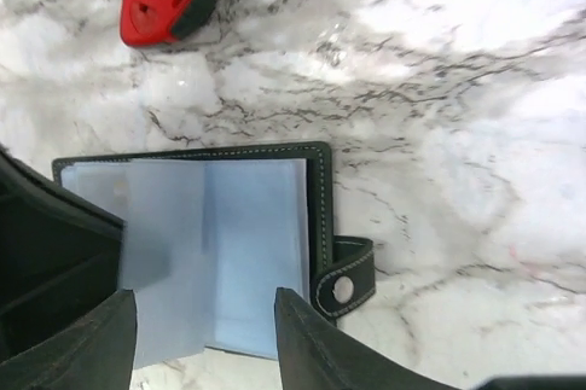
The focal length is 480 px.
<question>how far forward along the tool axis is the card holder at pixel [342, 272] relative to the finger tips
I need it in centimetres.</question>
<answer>2.3</answer>
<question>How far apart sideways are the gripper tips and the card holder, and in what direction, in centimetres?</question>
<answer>5.1 right</answer>
